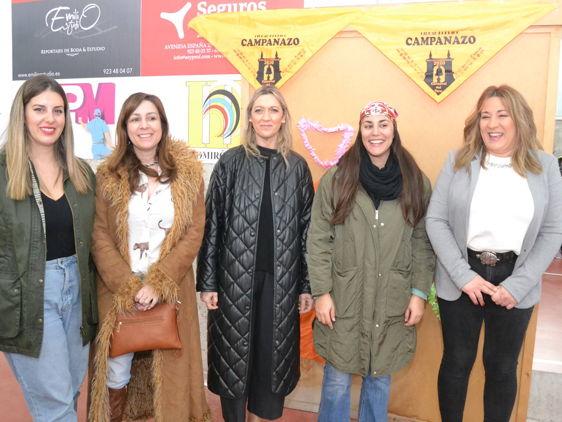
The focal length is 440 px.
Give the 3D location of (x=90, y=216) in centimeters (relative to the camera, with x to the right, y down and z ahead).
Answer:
(-83, 2, 191)

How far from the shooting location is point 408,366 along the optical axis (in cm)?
285

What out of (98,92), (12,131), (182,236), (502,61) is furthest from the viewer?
(98,92)

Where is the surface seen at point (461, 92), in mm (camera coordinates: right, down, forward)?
(1060, -694, 2631)

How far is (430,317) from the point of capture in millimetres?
2786

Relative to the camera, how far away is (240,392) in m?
2.16

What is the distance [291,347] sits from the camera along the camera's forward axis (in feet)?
7.25

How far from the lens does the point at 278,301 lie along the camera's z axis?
2.15 meters

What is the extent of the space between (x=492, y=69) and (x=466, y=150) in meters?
0.75

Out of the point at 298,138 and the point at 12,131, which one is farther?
the point at 298,138

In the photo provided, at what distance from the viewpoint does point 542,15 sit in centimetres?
244

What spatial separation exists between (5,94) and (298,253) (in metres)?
2.92

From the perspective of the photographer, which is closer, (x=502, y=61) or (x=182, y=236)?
(x=182, y=236)

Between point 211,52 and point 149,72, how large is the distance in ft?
1.64

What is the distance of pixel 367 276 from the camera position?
6.63 feet

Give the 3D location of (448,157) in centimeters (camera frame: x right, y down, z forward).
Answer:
(82, -26, 219)

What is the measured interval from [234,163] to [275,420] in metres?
1.66

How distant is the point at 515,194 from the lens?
6.61 ft

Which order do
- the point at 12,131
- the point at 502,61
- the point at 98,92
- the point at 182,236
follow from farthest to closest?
1. the point at 98,92
2. the point at 502,61
3. the point at 182,236
4. the point at 12,131

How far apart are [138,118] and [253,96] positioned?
1.90ft

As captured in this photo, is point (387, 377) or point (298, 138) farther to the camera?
point (298, 138)

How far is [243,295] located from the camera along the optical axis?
84.3 inches

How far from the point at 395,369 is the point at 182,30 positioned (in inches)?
98.8
